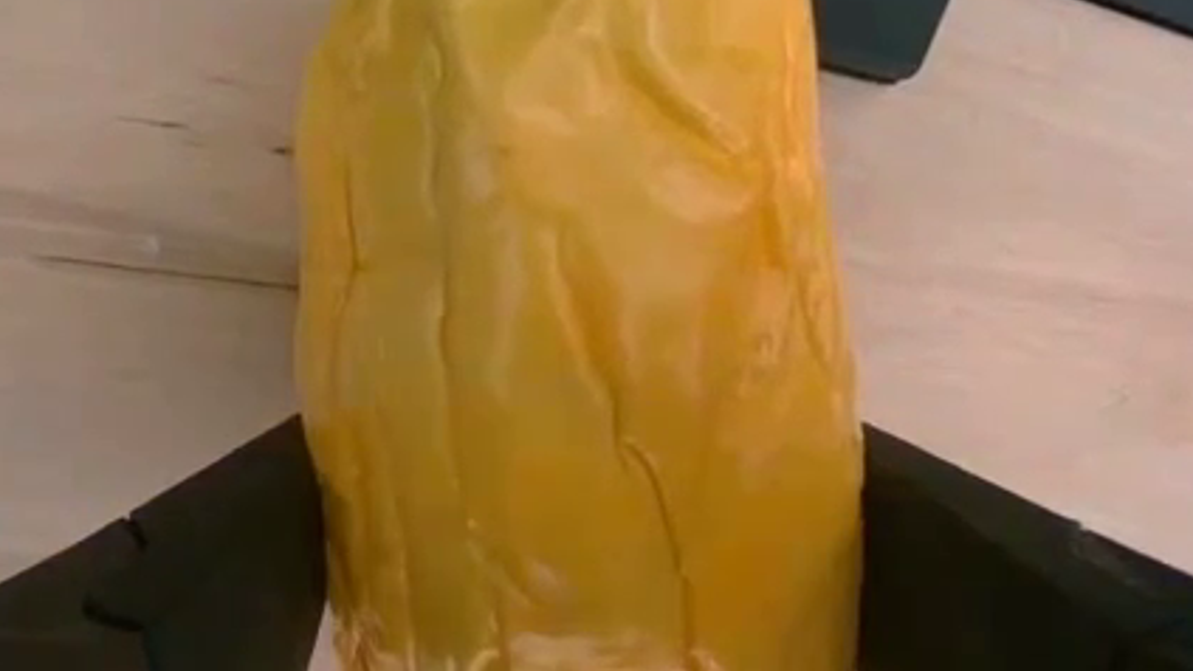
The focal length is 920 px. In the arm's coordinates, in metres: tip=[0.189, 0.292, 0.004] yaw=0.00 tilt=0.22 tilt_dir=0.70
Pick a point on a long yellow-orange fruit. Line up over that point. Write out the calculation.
Long yellow-orange fruit: at (576, 379)
Spot straight below the gripper: (589, 443)
Offset right in the image ≈ -0.009 m
Offset up in the image ≈ 0.018 m
Image right, in the arm's axes = (cos(yaw), sin(yaw)) = (cos(0.00), sin(0.00)) = (1.000, 0.000)
Image up, in the arm's axes = (-sin(yaw), cos(yaw)) = (0.000, 1.000)
Move = offset right × image right + offset up × image up = -0.009 × (1.000, 0.000) + 0.018 × (0.000, 1.000) = (-0.009, 0.018) m
Target = tip + move = (0.189, 0.292) + (-0.009, 0.018) = (0.180, 0.310) m
Distance to move = √((-0.009)² + 0.018²) = 0.02012 m
Lined up to begin with (within 0.02 m)? 0.02012 ≥ 0.02, so no
